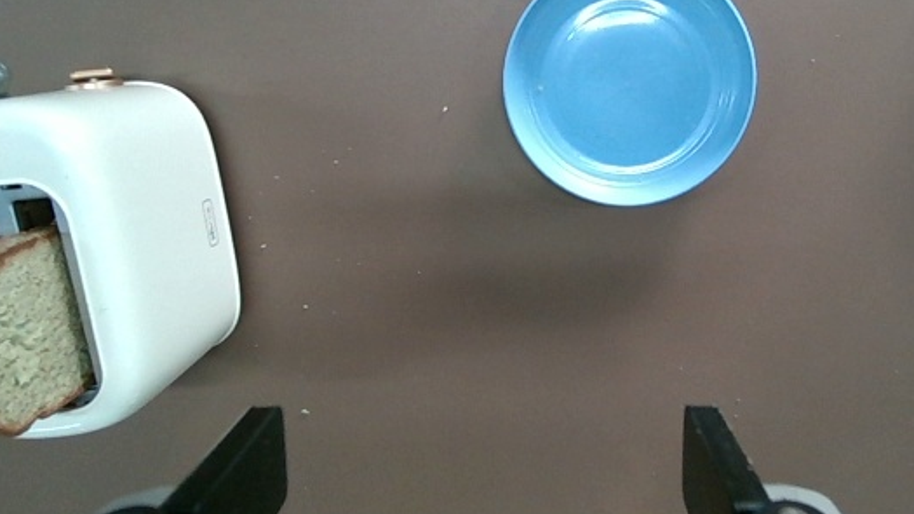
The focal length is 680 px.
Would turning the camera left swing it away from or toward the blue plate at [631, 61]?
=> Away from.
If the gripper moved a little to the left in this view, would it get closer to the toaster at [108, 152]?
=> Yes.
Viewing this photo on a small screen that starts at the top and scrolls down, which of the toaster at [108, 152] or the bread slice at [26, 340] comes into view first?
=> The toaster.
